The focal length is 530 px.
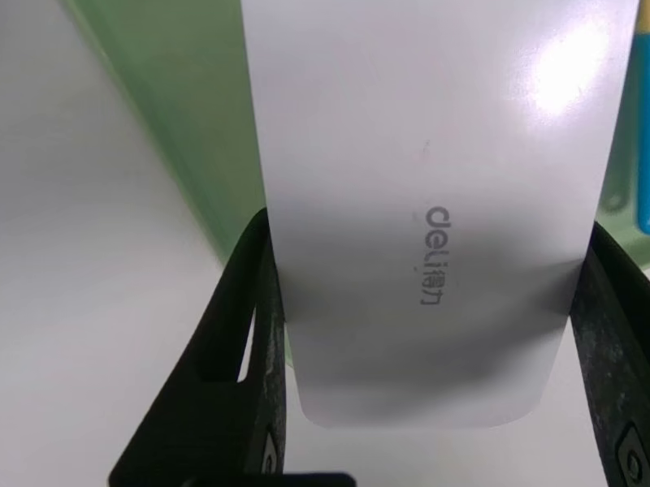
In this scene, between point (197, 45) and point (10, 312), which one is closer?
point (197, 45)

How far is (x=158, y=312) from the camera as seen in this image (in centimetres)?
23.3

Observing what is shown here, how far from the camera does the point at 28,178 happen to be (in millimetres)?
212

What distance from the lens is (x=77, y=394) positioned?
0.250 m

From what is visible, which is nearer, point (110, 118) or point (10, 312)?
point (110, 118)

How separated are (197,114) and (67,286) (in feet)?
0.304

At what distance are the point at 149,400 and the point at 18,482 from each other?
0.268 ft

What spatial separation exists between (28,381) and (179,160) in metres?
0.127

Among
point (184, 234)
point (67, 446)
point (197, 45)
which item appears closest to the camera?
point (197, 45)

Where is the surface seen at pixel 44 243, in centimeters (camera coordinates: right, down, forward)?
(-11.1, 0.0, 22.2)

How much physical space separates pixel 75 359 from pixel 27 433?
0.049 meters

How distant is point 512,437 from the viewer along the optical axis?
0.258 metres

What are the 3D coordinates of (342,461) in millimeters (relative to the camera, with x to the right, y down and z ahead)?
(9, 109, 264)

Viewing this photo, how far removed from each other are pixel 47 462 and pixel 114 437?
0.036 meters

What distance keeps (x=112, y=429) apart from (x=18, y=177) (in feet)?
0.402

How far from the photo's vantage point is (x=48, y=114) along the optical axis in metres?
0.203

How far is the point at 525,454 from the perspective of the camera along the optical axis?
262 millimetres

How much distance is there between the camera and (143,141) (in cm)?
20.6

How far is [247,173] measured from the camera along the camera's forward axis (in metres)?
0.207

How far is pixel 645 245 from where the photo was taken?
214 millimetres

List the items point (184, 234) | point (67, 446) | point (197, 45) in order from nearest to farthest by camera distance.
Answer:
point (197, 45), point (184, 234), point (67, 446)

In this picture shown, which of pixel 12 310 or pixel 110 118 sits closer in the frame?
pixel 110 118

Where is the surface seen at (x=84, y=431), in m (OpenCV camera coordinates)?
(-0.111, 0.088, 0.258)
